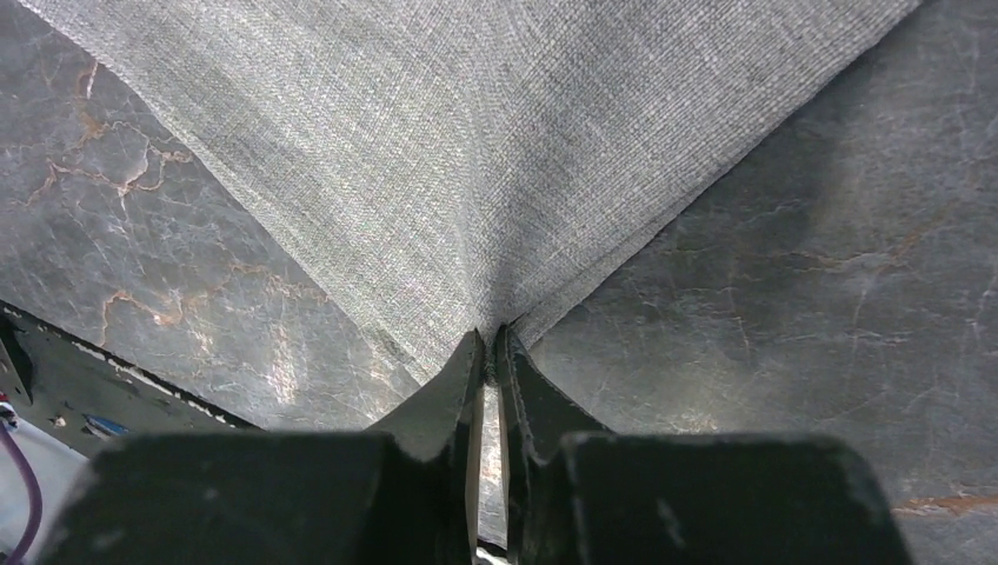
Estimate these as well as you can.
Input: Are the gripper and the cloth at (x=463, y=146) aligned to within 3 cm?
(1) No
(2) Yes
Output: 1
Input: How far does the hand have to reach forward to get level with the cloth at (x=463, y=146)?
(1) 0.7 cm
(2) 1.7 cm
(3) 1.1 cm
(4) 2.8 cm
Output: 4
